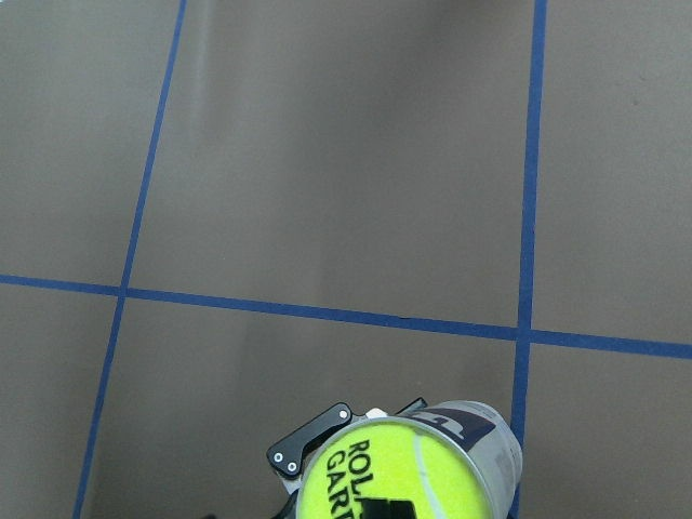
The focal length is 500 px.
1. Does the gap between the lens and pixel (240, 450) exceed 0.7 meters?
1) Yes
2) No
2) No
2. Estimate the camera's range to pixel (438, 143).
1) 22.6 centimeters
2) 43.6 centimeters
2) 43.6 centimeters
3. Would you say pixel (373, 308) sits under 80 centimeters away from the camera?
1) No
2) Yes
2) Yes
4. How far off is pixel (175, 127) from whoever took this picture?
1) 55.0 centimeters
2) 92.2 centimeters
1) 55.0 centimeters
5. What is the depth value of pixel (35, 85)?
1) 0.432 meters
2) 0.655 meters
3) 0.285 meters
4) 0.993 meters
2) 0.655 meters
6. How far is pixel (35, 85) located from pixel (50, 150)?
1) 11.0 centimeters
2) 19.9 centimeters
1) 11.0 centimeters
